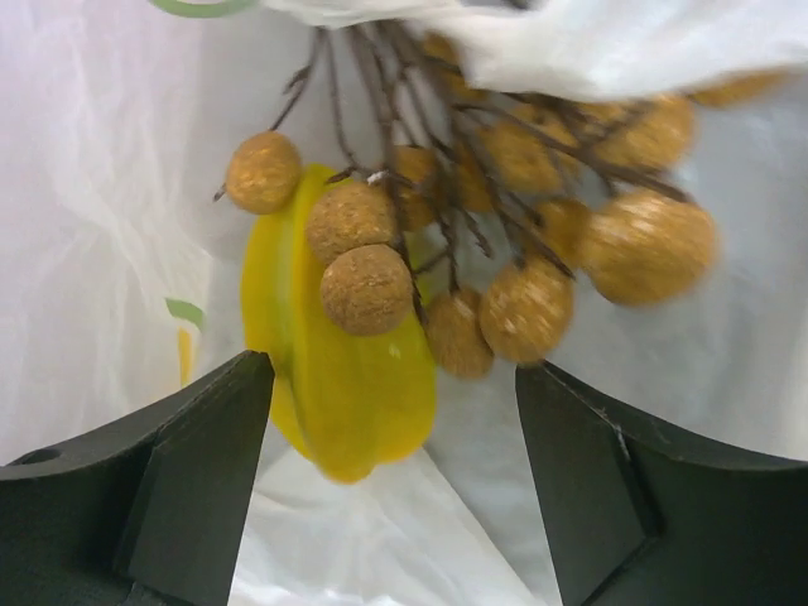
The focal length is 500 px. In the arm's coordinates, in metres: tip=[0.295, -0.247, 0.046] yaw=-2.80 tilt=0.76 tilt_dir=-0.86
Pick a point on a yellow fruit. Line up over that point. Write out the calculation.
Yellow fruit: at (347, 404)
Spot straight below the gripper: (394, 366)
Gap right in the picture ≈ -0.009 m
Gap up in the picture ≈ -0.006 m
Picture right, in the arm's axes = (cos(yaw), sin(yaw)) = (cos(-2.80), sin(-2.80)) = (-0.942, -0.335)
Picture up, in the arm's axes = (-sin(yaw), cos(yaw)) = (0.335, -0.942)
Move = gap right · picture right + gap up · picture up = -0.009 · (-0.942, -0.335) + (-0.006) · (0.335, -0.942) = (0.006, 0.009) m
New position = tip + move = (0.295, -0.247) + (0.006, 0.009) = (0.301, -0.238) m
Length of the move = √(0.006² + 0.009²) = 0.011 m
Lined up already (within 0.02 m)? 0.011 < 0.02, so yes
